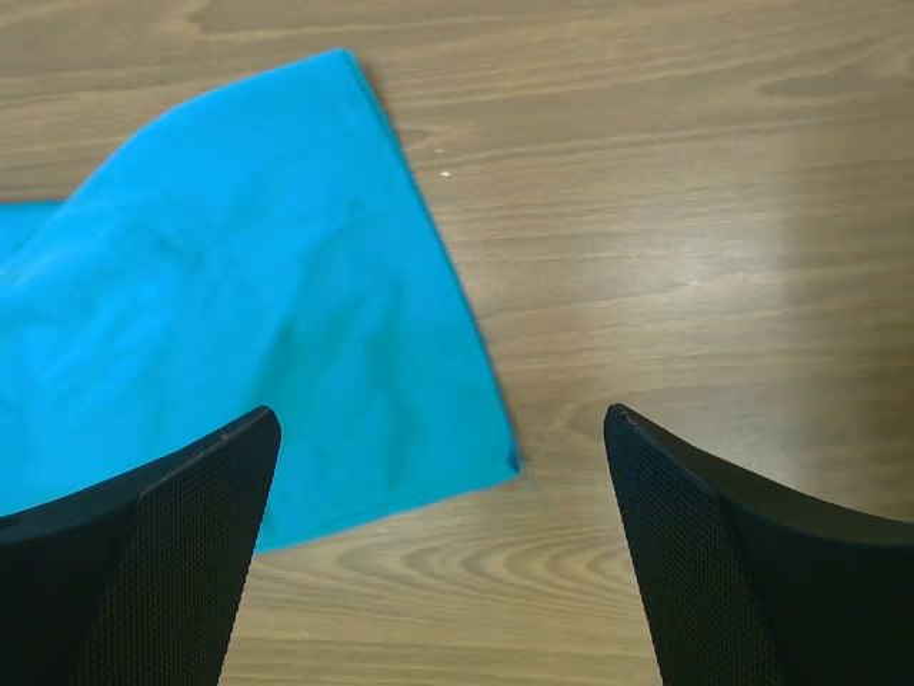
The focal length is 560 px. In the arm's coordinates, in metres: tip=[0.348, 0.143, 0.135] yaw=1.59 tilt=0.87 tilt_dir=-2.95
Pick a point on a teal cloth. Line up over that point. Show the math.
Teal cloth: at (249, 257)
Going straight down, the gripper lands at: (497, 383)
Offset right in the picture ≈ -0.124 m
Offset up in the picture ≈ 0.062 m
Picture right, in the arm's axes = (cos(yaw), sin(yaw)) = (cos(1.59), sin(1.59)) = (-0.019, 1.000)
Picture up, in the arm's axes = (-sin(yaw), cos(yaw)) = (-1.000, -0.019)
Move = offset right × picture right + offset up × picture up = -0.124 × (-0.019, 1.000) + 0.062 × (-1.000, -0.019) = (-0.060, -0.125) m
Target = tip + move = (0.348, 0.143) + (-0.060, -0.125) = (0.288, 0.018) m
Length of the move = √((-0.060)² + (-0.125)²) = 0.139 m
Lined up already (within 0.02 m)? 0.139 ≥ 0.02, so no
